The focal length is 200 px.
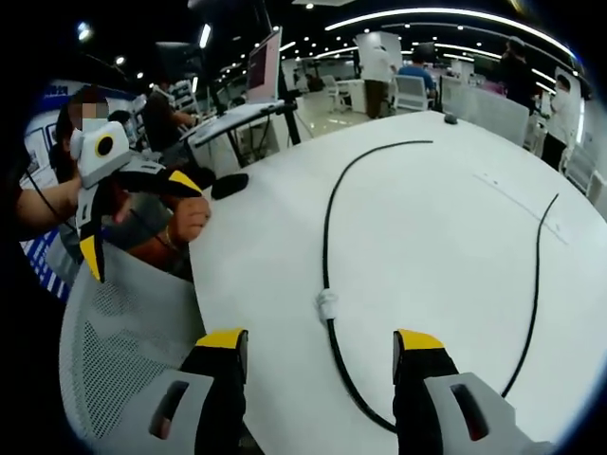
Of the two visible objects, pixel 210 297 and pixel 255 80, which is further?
pixel 255 80

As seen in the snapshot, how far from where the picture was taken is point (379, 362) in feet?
0.514

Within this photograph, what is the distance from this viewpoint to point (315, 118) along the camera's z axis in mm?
3565

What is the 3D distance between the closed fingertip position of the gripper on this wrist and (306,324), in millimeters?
83

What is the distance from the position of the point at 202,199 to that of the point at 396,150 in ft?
1.571

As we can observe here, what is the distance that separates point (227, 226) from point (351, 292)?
10.05 inches

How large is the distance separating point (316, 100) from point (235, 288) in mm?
5241

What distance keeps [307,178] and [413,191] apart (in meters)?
0.217

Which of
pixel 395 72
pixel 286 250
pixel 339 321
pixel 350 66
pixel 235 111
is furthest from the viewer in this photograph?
pixel 350 66

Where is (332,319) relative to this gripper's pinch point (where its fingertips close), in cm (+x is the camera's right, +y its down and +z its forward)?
(1.7, 2.5, 6.7)

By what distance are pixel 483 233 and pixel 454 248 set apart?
74mm

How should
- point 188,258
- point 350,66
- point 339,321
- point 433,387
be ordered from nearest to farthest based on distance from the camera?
1. point 433,387
2. point 339,321
3. point 188,258
4. point 350,66

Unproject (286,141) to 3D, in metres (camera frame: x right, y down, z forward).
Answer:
(-0.261, -0.967, 1.892)

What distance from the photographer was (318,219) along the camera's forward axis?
1.040 feet

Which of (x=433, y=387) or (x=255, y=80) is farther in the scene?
(x=255, y=80)

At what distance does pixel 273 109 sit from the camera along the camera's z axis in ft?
1.481

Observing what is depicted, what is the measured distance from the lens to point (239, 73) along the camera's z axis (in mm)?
3773

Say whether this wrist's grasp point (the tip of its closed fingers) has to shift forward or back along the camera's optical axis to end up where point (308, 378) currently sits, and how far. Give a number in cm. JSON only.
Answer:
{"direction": "forward", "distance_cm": 3.2}

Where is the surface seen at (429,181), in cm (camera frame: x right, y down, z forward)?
(23.3, -10.8, 34.1)

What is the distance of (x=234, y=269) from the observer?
27.2cm

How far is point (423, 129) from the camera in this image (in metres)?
0.568

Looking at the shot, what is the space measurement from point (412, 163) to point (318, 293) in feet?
1.197

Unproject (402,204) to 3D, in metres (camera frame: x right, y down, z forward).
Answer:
(0.151, -0.053, 0.308)

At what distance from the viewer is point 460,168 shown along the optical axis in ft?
1.190

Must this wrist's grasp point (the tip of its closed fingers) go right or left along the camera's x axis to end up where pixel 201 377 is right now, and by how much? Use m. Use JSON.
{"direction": "left", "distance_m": 0.047}

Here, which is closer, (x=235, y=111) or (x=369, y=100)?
(x=235, y=111)

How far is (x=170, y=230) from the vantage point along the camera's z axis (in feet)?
1.109
